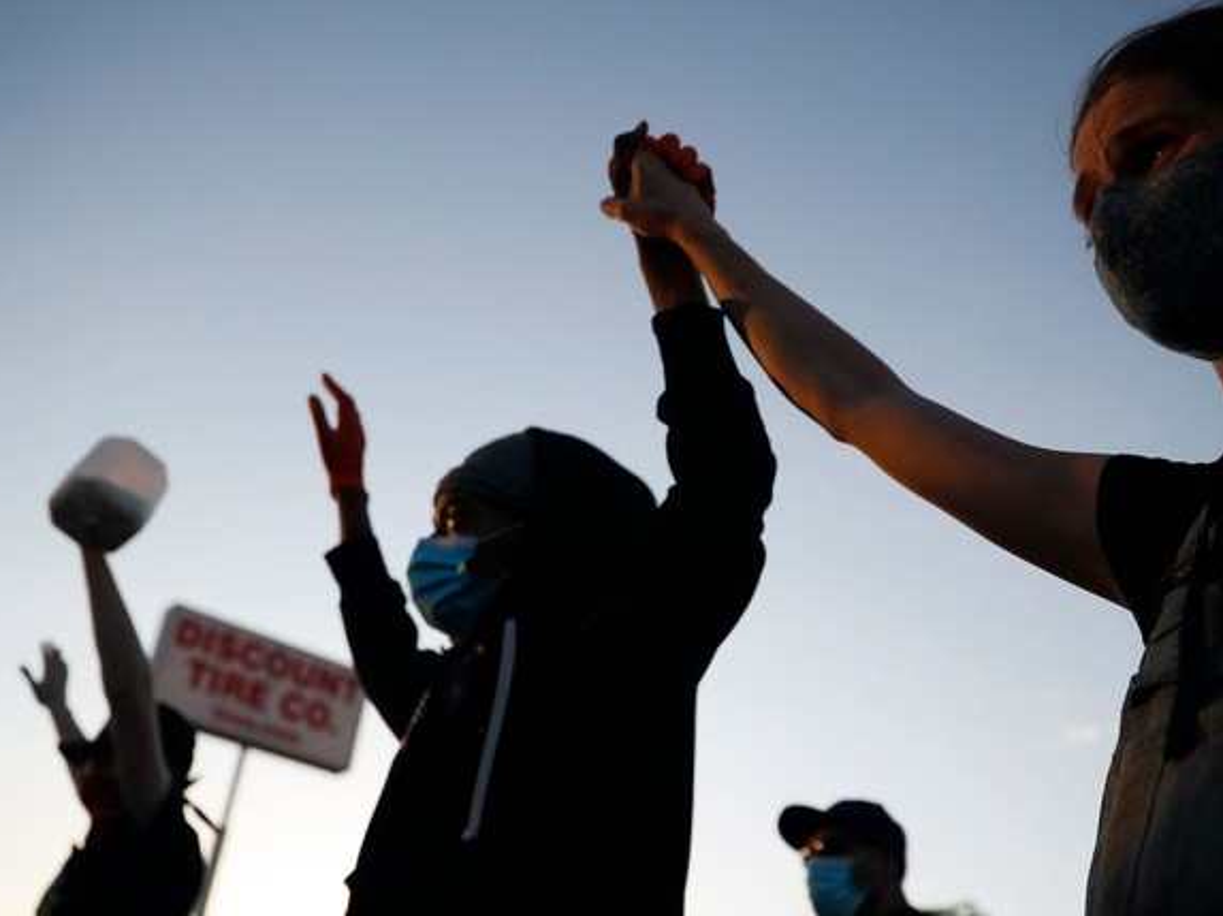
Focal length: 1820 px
**Between the beanie wearer's face mask at column 453, row 581 and the fabric face mask at column 1211, row 244, how far is it in meters? A rough figure will do.**
about 1.1 m

